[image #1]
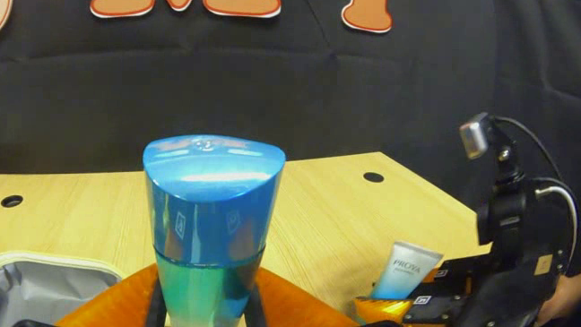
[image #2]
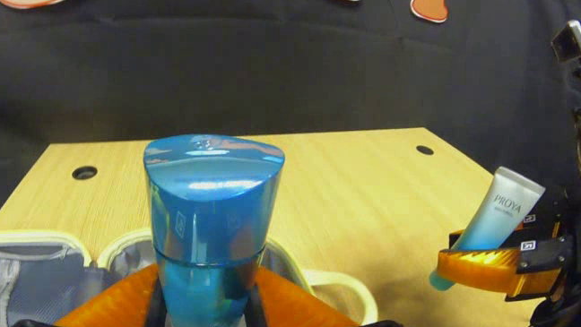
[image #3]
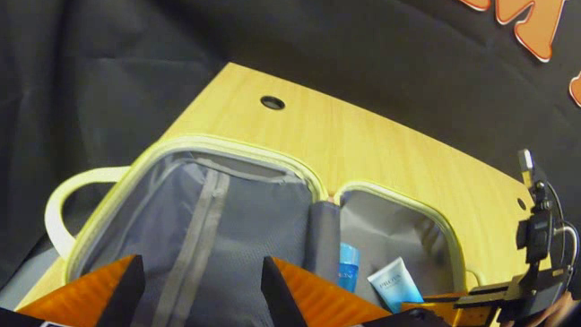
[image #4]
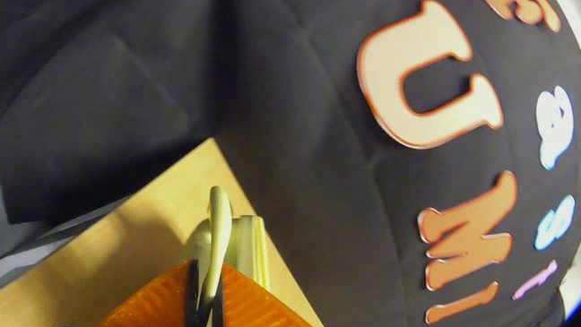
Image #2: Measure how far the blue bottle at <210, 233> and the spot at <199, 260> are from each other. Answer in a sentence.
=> From the blue bottle at <210, 233> to the spot at <199, 260> it is 0.6 inches.
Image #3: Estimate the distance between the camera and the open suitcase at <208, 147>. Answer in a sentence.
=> Measured from the camera, the open suitcase at <208, 147> is 14.7 inches away.
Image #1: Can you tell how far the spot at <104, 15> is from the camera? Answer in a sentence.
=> Along the camera's viewing axis, the spot at <104, 15> is 15.3 inches out.
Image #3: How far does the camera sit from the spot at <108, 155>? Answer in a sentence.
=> The estimated depth of the spot at <108, 155> from the camera is 33.7 inches.
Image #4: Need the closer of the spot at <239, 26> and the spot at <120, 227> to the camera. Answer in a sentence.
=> Between the spot at <239, 26> and the spot at <120, 227>, the one that comes first in depth is the spot at <120, 227>.
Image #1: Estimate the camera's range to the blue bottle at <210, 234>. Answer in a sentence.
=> The blue bottle at <210, 234> is at a depth of 3.1 inches.
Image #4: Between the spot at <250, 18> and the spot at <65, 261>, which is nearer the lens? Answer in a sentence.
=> Between the spot at <65, 261> and the spot at <250, 18>, the lens is nearest to the spot at <65, 261>.
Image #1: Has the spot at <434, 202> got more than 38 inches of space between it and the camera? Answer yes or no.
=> no
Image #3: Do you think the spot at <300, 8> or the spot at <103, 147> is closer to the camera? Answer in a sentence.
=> The nearer to the camera, of the spot at <300, 8> and the spot at <103, 147>, is the spot at <300, 8>.
